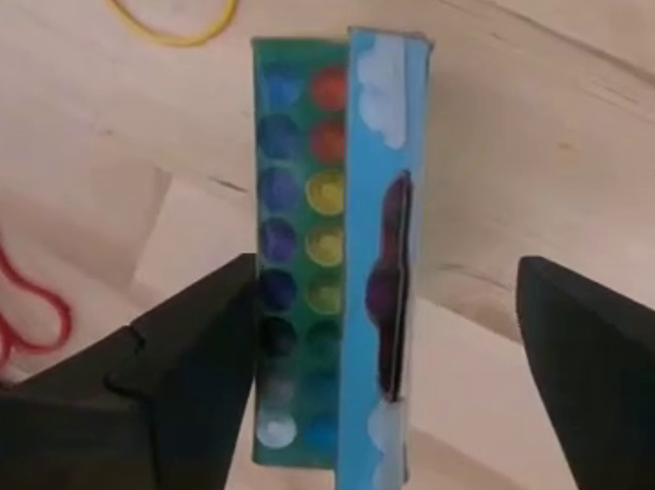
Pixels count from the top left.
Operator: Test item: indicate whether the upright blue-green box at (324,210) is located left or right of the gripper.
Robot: left
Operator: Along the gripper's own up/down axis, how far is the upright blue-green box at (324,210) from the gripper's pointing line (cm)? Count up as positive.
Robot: 1.8
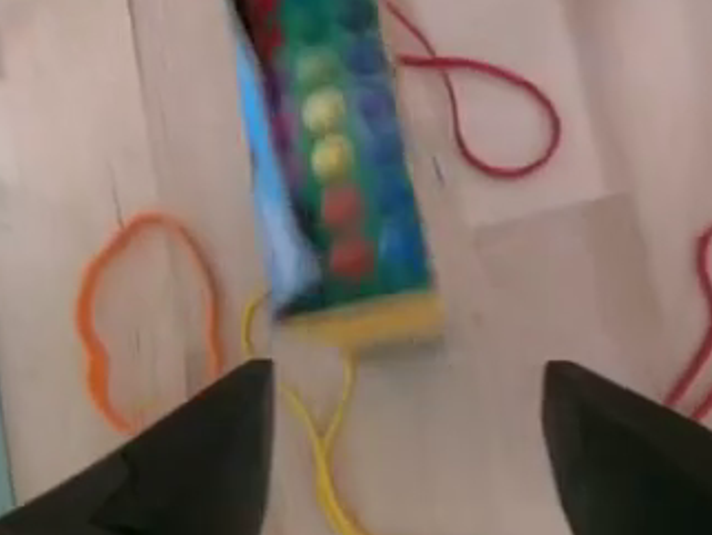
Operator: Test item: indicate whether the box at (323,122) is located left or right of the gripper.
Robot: left
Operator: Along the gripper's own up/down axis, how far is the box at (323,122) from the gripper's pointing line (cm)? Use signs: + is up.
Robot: 3.8
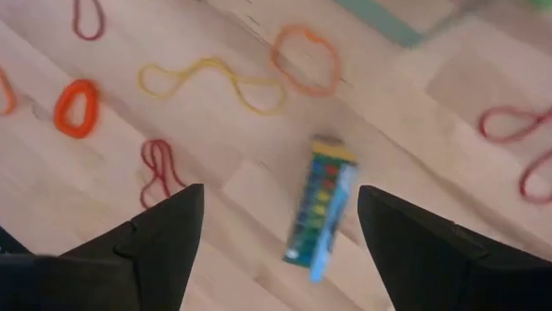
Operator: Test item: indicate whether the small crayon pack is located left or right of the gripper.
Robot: right
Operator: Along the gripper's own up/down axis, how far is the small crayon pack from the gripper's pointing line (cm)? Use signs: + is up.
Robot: -4.5
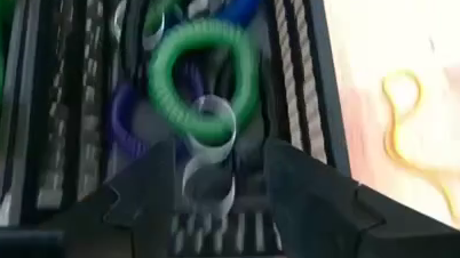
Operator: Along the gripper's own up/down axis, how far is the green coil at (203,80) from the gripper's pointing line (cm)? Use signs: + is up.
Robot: 0.3
